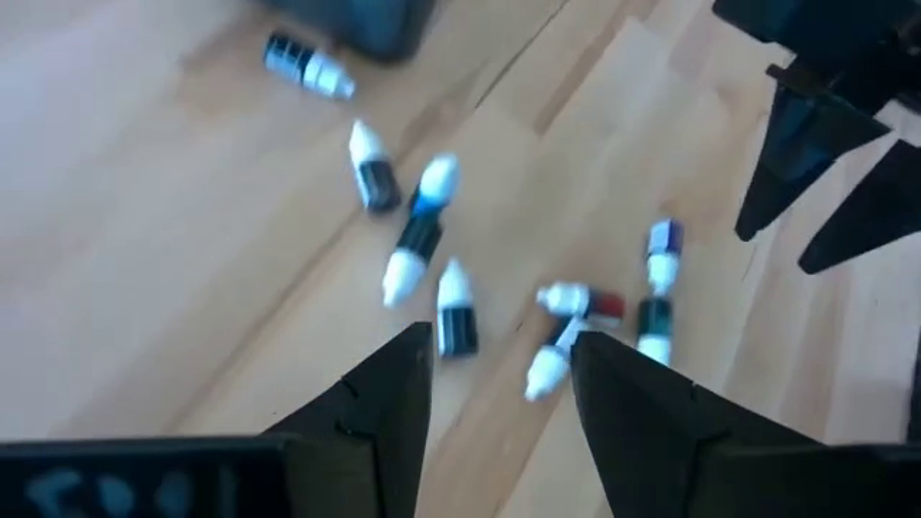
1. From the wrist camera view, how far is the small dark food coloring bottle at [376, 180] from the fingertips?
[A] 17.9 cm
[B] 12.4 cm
[B] 12.4 cm
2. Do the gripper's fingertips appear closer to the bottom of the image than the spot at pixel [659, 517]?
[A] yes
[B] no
[B] no
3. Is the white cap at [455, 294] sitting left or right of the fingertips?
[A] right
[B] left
[B] left
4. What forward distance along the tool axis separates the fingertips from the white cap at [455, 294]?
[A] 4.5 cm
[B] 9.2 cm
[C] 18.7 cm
[B] 9.2 cm
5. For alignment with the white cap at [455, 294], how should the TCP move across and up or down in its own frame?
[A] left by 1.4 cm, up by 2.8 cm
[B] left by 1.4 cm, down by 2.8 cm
[B] left by 1.4 cm, down by 2.8 cm
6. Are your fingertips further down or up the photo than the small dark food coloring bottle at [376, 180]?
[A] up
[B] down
[B] down
